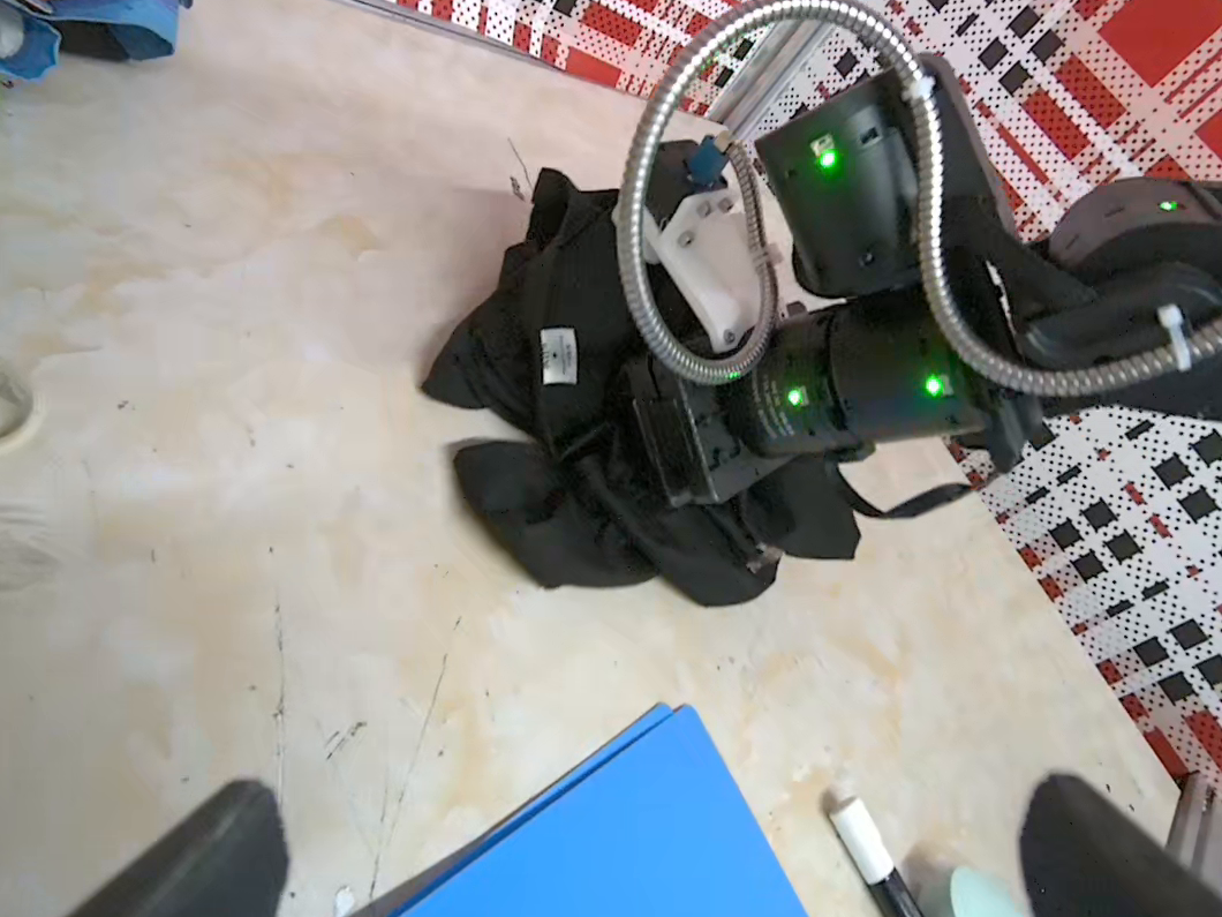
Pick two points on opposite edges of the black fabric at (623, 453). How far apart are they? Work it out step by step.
Physical span ≈ 19.0 cm
Endpoints: (494, 289), (740, 601)
Apparent span = √((740 - 494)² + (601 - 289)²) = 397 px
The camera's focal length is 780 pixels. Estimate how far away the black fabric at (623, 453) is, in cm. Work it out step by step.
Depth = focal length · physical span / apparent span = 780 · 19.0 / 397 = 37.3 cm
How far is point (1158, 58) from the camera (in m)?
0.641
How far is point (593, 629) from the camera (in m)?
0.346
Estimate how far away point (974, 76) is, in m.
0.732
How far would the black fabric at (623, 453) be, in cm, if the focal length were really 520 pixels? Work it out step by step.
Depth = focal length · physical span / apparent span = 520 · 19.0 / 397 = 24.9 cm
